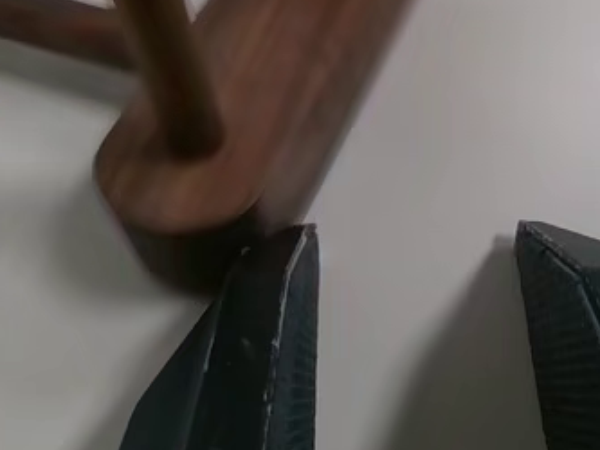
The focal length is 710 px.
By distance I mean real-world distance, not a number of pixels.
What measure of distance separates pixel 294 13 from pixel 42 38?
1.82 inches

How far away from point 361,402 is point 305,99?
0.144ft

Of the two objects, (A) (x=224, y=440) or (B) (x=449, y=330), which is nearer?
(A) (x=224, y=440)

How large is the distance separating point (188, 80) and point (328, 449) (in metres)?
0.05

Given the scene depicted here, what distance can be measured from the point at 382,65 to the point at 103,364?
0.06 m

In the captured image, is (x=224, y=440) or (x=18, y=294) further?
(x=18, y=294)

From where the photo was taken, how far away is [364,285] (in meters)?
0.10

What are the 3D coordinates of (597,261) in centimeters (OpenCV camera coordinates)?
(3.6, 0.4, 8.4)

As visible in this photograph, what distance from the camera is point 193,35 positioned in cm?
8.4

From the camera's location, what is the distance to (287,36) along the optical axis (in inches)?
4.41

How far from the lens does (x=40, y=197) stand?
0.370ft

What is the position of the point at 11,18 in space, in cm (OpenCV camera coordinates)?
(-5.1, -3.7, 12.9)

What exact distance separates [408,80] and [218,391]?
65 mm

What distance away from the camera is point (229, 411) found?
0.07 meters

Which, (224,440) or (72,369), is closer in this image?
(224,440)

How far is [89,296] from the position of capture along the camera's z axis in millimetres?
100

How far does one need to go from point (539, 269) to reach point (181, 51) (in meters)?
0.05

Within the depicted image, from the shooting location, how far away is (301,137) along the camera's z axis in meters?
0.10

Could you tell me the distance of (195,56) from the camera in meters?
0.09

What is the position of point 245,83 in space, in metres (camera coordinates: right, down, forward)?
(-0.008, -0.021, 0.106)

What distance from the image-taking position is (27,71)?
13.6cm
